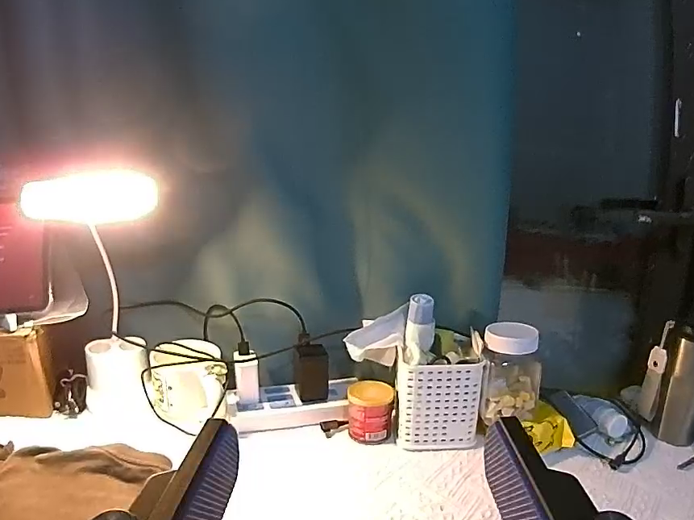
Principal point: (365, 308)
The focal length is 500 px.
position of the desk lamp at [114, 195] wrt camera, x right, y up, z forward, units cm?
[-27.4, 10.7, 49.8]
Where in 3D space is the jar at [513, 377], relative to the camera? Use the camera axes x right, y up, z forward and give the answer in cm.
[17.8, -10.1, 55.8]
